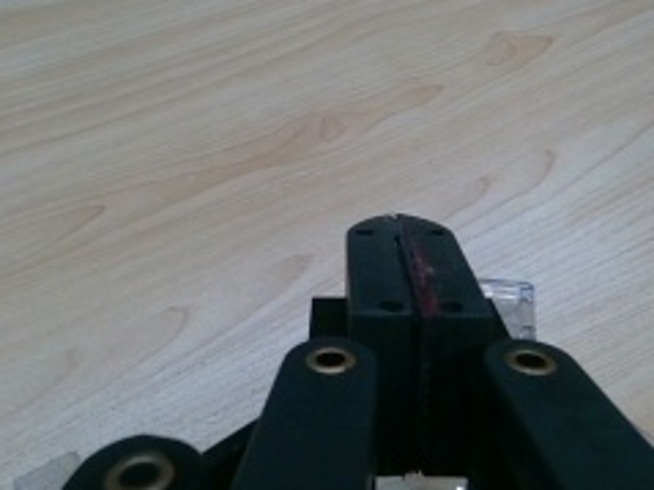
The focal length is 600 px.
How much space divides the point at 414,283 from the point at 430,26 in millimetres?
245

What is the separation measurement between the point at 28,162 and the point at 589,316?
0.800ft

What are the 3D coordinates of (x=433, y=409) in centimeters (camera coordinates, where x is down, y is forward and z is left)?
(2.3, 8.3, -1.5)

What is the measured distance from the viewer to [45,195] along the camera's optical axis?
25.7 centimetres

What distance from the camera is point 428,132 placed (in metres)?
0.265

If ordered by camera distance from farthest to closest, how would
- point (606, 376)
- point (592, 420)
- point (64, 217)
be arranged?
point (64, 217) → point (606, 376) → point (592, 420)

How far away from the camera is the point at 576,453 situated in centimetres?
5.8

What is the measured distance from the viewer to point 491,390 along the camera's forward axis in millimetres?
72

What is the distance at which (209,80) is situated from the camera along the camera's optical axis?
0.950 feet

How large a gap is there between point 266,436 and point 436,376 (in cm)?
3.1

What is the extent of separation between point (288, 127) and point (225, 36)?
7.4cm

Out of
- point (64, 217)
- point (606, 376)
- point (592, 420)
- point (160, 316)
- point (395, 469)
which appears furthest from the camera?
point (64, 217)

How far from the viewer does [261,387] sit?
20.8cm

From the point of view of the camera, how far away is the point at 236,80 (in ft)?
0.947

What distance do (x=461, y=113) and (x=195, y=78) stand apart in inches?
5.09

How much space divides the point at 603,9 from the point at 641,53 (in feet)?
0.119

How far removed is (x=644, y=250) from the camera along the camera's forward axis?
0.747 ft

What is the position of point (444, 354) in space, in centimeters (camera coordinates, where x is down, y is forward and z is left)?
(1.5, 8.3, -1.7)

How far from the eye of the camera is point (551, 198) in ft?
0.796

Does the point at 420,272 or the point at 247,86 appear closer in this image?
the point at 420,272

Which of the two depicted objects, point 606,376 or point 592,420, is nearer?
point 592,420

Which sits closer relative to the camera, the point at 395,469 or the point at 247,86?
the point at 395,469

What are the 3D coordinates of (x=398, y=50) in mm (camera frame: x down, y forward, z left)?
(-97, 294, -36)
